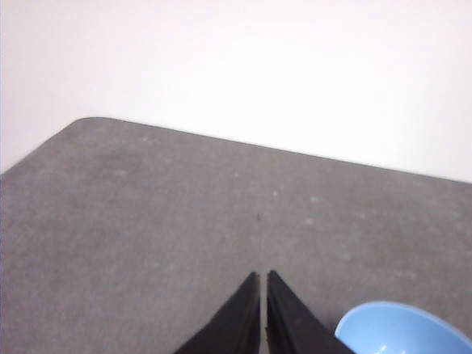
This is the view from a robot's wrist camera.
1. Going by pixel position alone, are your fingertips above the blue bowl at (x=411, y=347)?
yes
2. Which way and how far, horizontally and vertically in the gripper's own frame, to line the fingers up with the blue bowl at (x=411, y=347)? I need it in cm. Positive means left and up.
[-13.4, -17.8]
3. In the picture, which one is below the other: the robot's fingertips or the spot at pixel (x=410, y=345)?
the spot at pixel (x=410, y=345)
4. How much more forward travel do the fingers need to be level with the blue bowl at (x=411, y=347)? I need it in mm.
162
